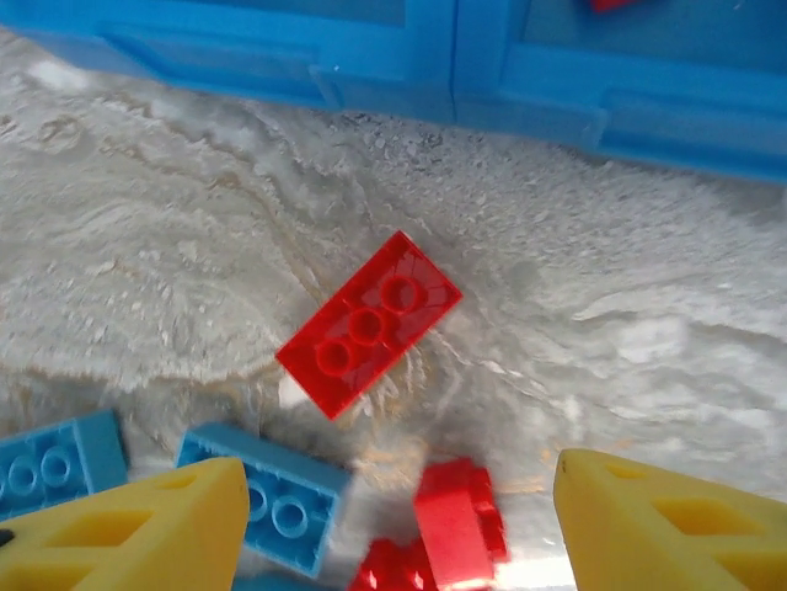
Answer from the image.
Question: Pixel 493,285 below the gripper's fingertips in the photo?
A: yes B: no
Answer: B: no

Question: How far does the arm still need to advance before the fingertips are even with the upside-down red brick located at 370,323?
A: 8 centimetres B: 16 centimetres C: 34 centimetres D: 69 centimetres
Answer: A: 8 centimetres

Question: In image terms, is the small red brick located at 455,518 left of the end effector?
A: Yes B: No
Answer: B: No

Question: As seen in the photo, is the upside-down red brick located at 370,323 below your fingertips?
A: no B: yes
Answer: A: no

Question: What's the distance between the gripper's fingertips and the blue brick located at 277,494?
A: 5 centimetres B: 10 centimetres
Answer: B: 10 centimetres

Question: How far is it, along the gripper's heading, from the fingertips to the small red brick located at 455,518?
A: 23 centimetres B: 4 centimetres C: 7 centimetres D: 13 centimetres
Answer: B: 4 centimetres

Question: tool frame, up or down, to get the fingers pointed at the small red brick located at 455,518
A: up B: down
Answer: B: down

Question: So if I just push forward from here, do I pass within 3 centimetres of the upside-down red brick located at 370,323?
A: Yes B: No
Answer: A: Yes

